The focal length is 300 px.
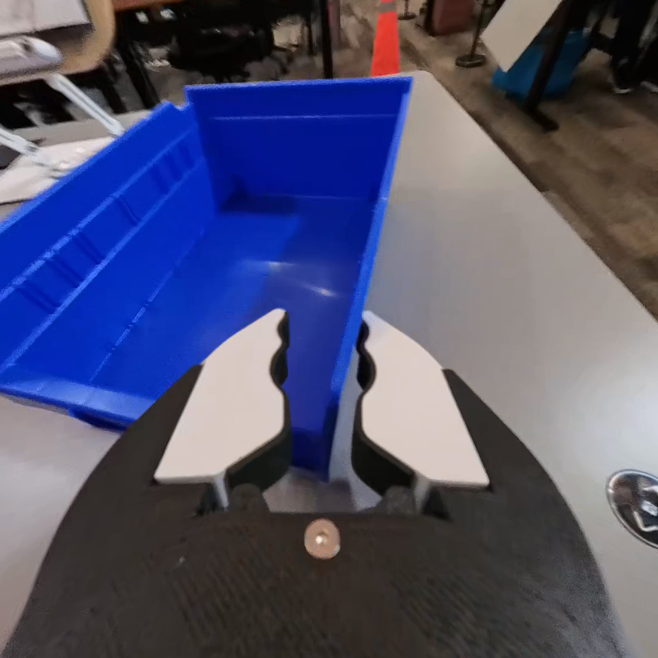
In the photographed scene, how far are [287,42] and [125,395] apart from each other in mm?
4836

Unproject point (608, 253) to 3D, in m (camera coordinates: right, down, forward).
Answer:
(1.082, -0.293, 1.189)

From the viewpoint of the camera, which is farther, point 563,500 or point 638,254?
point 638,254

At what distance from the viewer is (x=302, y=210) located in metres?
0.324

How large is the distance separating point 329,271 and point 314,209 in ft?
0.316

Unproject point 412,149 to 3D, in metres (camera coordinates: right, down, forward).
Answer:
(0.105, -0.227, 0.384)

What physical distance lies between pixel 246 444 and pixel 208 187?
1.056 ft

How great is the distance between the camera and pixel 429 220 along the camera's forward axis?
29.9 cm

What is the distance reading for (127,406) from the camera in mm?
140

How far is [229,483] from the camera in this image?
63 millimetres

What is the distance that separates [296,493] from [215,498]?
0.119 m

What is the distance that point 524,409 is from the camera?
0.604 feet

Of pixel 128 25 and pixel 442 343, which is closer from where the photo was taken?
pixel 442 343

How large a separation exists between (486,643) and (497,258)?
0.273 meters

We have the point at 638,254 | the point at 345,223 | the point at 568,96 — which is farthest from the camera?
the point at 568,96

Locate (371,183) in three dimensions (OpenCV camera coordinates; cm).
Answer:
(4.3, -15.0, 31.0)

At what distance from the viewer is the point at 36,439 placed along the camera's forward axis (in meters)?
0.198

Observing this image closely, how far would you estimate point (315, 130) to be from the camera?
283 millimetres

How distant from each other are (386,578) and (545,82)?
2627 millimetres

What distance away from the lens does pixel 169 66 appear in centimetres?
347.1

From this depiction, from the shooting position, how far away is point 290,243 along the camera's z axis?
11.55 inches

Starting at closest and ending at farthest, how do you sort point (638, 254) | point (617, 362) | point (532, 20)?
1. point (617, 362)
2. point (638, 254)
3. point (532, 20)

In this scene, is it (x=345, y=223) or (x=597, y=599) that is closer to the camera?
(x=597, y=599)
